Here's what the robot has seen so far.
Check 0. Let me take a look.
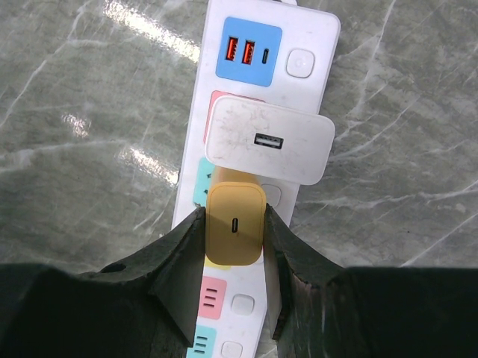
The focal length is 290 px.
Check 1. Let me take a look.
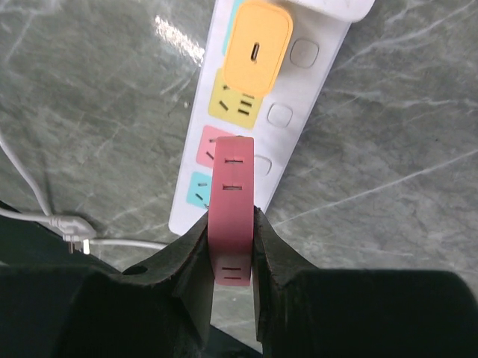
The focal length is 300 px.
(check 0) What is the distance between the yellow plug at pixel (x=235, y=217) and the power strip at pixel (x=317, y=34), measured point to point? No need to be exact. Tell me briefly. ~5 inches
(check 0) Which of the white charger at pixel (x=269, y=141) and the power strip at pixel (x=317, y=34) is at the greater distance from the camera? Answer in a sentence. That would be the power strip.
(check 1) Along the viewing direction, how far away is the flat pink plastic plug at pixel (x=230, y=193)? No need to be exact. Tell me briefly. Approximately 4 inches.
